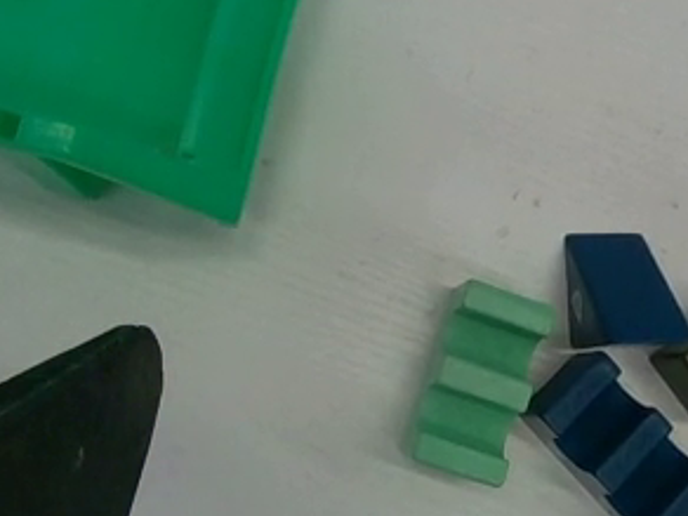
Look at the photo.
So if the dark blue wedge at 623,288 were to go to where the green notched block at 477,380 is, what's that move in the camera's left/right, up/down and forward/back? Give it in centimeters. 4.9 centimeters to the left, then 2.8 centimeters down, then 2.0 centimeters back.
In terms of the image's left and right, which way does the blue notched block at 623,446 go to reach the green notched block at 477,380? Left.
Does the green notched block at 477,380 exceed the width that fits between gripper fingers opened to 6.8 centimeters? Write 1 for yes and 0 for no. 0
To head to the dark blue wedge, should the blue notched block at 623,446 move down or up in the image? Up.
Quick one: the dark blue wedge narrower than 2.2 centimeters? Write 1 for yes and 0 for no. 0
